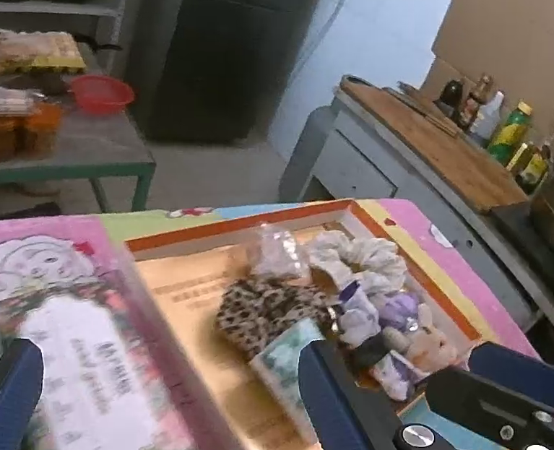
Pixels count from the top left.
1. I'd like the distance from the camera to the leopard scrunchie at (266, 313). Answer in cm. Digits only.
35.6
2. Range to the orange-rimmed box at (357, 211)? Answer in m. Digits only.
0.532
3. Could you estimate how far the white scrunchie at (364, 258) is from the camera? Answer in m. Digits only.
0.438
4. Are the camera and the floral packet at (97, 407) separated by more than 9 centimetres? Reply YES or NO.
YES
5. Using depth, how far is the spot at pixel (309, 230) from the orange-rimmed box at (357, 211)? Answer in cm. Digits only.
7.0
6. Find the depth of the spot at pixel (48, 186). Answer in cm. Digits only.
152.0
